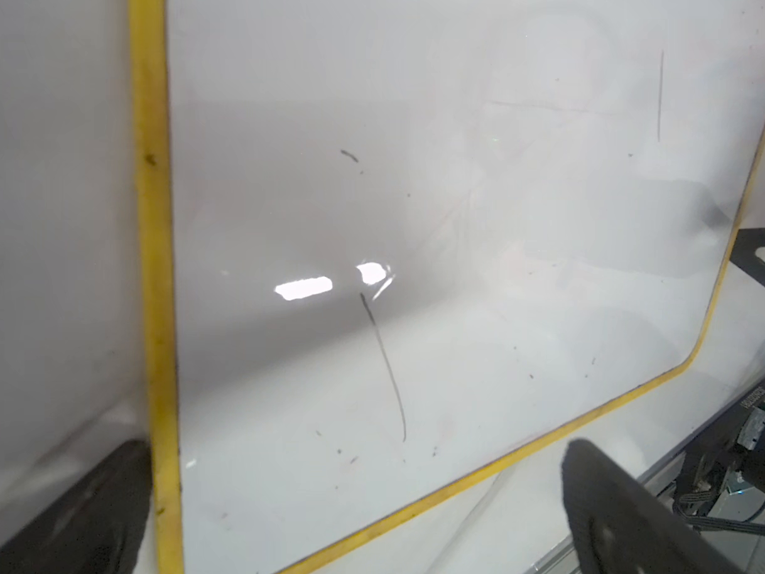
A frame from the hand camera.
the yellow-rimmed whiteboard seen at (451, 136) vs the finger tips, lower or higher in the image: Higher
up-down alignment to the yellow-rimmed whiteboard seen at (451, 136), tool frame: Up by 57 mm
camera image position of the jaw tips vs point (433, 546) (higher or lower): Higher
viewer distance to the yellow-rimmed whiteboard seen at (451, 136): 114 mm
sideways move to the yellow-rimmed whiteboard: Right by 24 mm
